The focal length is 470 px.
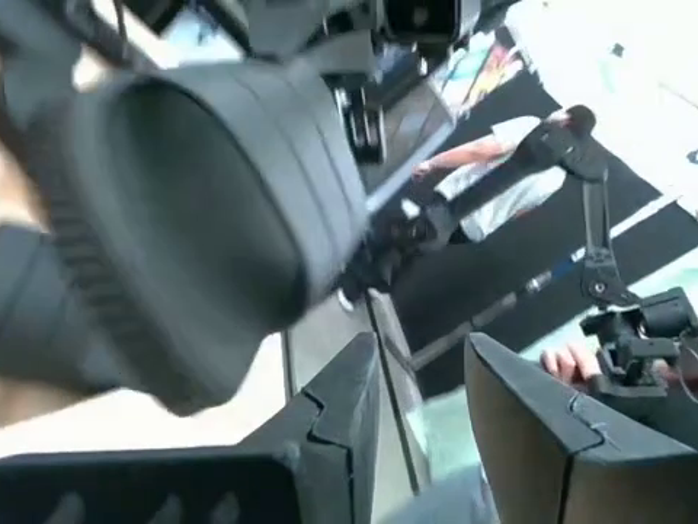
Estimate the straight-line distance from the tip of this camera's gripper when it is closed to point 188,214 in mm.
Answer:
104

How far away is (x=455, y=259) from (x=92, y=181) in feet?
10.013

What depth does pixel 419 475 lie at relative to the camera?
2.264 meters

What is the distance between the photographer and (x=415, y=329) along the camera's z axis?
3.093 metres

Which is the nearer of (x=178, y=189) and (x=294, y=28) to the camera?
(x=178, y=189)

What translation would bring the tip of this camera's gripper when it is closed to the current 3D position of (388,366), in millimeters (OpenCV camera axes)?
(219, 583, 2611)

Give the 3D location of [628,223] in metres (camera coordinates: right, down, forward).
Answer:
(1.471, -0.203, 2.367)

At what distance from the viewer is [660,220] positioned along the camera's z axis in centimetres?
228.1

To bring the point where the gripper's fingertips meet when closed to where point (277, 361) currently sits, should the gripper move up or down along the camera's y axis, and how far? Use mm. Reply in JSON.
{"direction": "down", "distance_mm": 83}

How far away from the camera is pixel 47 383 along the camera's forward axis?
27.9 cm

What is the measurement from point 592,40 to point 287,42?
3.454 metres

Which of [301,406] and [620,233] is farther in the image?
[620,233]

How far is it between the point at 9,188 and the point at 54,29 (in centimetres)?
22.2

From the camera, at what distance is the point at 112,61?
22.68 inches

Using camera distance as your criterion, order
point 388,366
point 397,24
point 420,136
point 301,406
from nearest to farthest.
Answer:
point 301,406 < point 397,24 < point 420,136 < point 388,366

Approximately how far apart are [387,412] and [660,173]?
1.893 meters

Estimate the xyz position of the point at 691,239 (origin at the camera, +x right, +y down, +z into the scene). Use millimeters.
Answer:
(1653, -109, 2148)

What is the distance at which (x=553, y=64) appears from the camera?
306.6 cm

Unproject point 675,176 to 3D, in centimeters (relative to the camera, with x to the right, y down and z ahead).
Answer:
(167.3, -43.7, 229.0)

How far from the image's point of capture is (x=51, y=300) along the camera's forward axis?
26.9 cm

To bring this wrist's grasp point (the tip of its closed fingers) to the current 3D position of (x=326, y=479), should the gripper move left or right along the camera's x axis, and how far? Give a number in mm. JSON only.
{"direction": "left", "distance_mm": 20}

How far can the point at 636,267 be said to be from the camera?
2274 millimetres

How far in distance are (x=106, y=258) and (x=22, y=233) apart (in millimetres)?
172

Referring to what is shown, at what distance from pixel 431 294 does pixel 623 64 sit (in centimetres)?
184.1

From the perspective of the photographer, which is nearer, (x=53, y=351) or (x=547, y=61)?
(x=53, y=351)

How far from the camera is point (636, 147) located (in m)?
2.501

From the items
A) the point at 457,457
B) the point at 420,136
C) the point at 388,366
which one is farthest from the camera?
the point at 388,366
